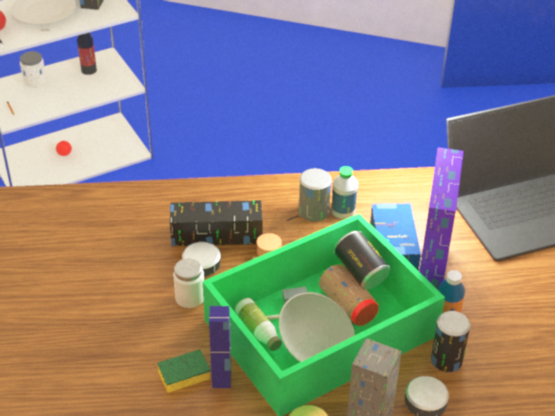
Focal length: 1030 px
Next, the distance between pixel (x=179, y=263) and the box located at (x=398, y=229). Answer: As the crow flies, pixel (x=179, y=263) to the box located at (x=398, y=229) is 1.7 feet.
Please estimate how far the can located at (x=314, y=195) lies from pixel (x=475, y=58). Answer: The vector from the can located at (x=314, y=195) to pixel (x=475, y=58) has a length of 7.0 feet.
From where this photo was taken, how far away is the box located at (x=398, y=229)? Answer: The box located at (x=398, y=229) has a depth from the camera of 7.7 feet.
